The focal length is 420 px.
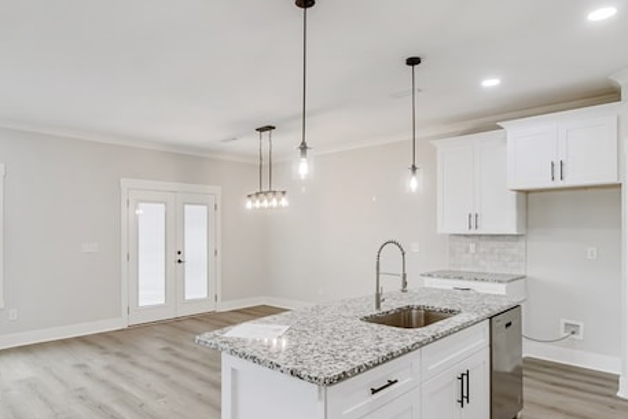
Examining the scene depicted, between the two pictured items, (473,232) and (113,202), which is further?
(113,202)

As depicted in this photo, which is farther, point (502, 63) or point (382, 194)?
point (382, 194)

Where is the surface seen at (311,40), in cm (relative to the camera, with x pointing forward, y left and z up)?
(308, 2, 121)

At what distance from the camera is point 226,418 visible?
1.91m

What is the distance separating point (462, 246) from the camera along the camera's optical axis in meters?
5.29

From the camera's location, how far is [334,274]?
22.4 feet

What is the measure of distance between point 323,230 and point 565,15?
15.6 ft

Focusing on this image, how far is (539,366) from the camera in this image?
4.42 m

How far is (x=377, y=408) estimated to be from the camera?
5.93 feet

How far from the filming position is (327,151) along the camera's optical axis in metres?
6.94

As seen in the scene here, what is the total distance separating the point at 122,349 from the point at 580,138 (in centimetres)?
547

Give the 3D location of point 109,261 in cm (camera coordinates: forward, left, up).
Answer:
(602, 294, -76)

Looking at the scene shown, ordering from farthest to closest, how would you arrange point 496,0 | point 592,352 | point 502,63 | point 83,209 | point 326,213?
point 326,213 > point 83,209 > point 592,352 > point 502,63 > point 496,0

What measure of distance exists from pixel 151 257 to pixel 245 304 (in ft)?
6.47

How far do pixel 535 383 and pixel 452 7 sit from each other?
335 centimetres

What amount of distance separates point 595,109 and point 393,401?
3.50 meters

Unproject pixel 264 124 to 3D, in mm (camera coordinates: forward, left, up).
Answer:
(5450, 636, 1084)

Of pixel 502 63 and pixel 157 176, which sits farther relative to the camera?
pixel 157 176

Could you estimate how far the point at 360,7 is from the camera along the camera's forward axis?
263cm

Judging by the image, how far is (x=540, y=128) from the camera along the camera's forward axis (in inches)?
169

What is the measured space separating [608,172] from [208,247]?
5.67 m

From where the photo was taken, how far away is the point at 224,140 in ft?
21.0

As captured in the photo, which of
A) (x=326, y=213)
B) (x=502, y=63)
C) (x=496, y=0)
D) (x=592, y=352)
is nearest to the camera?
(x=496, y=0)
